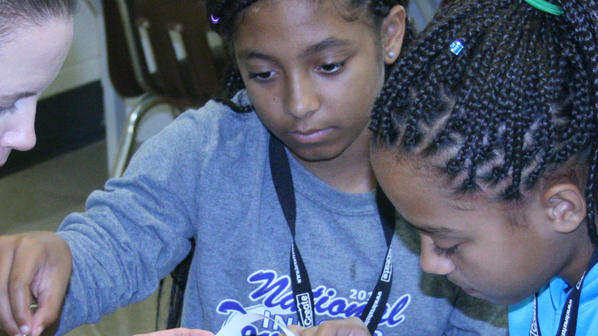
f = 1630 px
camera depth of the gray sweatshirt ... 1.8 meters.
